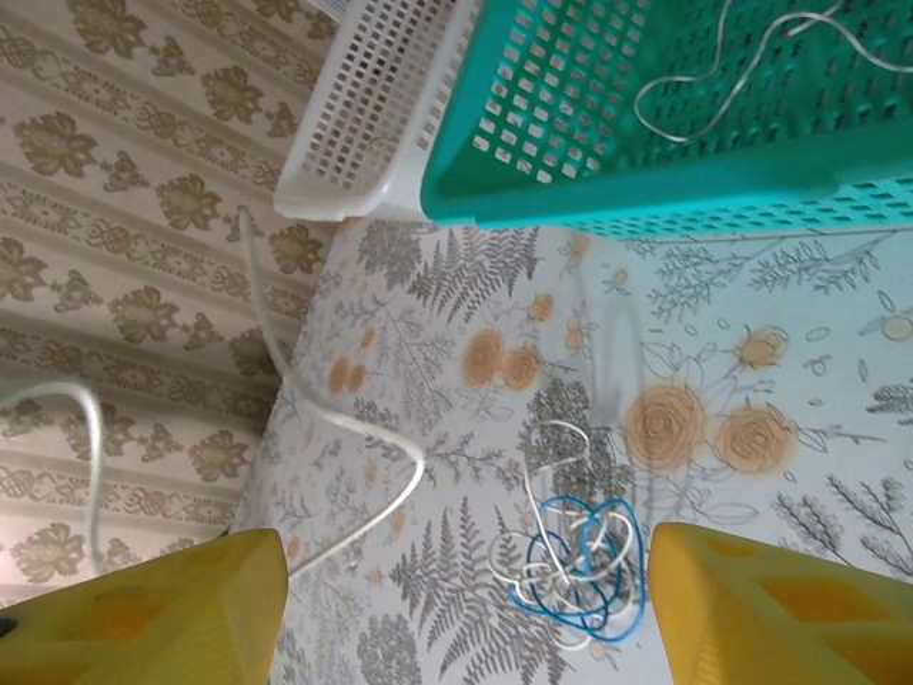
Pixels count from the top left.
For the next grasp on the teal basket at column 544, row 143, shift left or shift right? Right.
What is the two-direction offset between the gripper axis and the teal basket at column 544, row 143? 4.7 centimetres right, 4.1 centimetres up.
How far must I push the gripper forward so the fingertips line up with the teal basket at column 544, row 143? About 25.4 centimetres.
